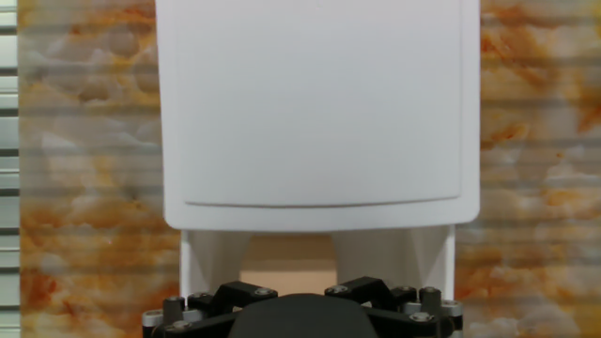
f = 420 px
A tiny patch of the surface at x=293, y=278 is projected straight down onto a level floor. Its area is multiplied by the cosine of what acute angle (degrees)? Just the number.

19

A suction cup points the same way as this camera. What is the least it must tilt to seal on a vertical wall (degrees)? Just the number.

88

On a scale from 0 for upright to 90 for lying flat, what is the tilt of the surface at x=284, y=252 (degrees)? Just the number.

30

